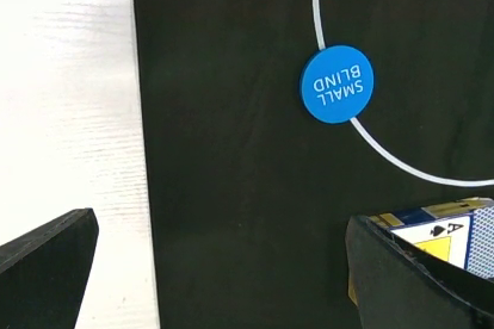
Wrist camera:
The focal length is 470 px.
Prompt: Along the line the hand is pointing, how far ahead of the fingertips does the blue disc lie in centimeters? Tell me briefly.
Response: Still 15.6 centimetres.

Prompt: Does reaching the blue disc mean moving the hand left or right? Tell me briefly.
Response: I'm going with right.

